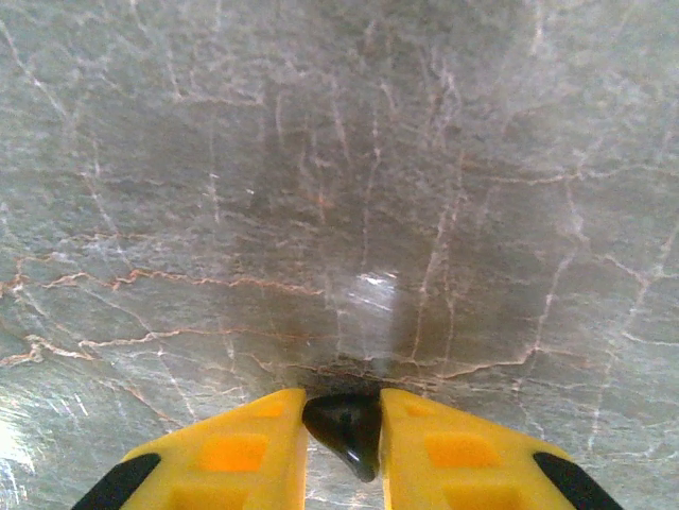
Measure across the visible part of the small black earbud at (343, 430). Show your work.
Actual size ≈ 1.7 cm
Edges: (339, 393), (348, 466)
Size in the image = √((348 - 339)² + (466 - 393)²) = 74 px
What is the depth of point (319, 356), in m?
0.09
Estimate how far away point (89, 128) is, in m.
0.06
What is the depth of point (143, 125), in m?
0.06
